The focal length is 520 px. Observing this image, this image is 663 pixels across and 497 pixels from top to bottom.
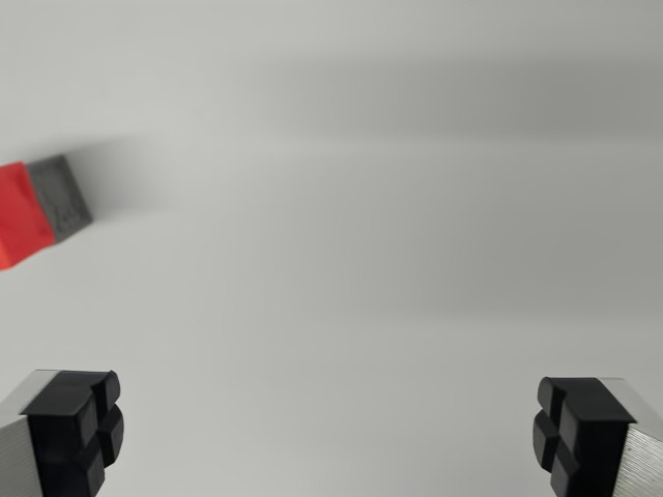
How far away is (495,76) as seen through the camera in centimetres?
36.4

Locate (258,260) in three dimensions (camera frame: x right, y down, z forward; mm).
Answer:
(-62, 8, 401)

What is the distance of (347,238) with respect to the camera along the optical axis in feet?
1.304

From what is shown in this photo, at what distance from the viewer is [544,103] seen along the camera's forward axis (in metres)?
0.370

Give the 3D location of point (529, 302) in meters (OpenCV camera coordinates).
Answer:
(0.150, 0.042, 0.415)

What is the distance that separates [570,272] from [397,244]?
0.136 metres

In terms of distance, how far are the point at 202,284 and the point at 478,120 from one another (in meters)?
0.238

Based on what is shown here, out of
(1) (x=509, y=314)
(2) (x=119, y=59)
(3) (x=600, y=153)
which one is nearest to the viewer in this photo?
(2) (x=119, y=59)

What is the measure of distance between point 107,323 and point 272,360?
13.3cm

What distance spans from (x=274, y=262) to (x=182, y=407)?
15.1 centimetres

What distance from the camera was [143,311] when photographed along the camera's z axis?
1.354ft

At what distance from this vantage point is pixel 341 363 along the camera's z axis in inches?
16.90

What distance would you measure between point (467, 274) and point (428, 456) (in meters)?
0.169

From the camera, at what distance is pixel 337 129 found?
373 millimetres

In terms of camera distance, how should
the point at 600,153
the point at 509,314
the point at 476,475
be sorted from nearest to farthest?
the point at 600,153, the point at 509,314, the point at 476,475

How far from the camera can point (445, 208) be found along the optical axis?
0.391 m

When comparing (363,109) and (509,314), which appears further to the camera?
(509,314)

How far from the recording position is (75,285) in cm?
40.6

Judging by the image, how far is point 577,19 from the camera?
354 millimetres

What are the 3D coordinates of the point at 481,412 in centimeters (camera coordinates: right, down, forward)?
(11.9, 13.7, 44.5)

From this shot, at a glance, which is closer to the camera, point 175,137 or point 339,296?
point 175,137

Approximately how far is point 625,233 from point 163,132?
34.9cm
